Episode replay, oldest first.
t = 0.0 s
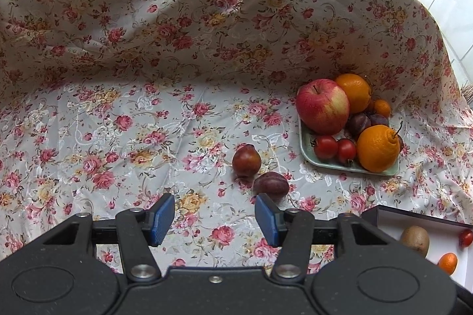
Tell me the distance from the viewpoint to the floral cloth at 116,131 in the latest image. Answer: Roughly 12.7 inches
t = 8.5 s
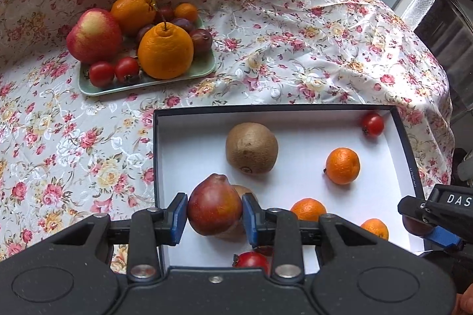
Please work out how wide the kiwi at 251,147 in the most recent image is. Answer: Roughly 2.0 inches
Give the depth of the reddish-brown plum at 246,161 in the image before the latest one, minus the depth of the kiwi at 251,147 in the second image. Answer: 2.4 inches
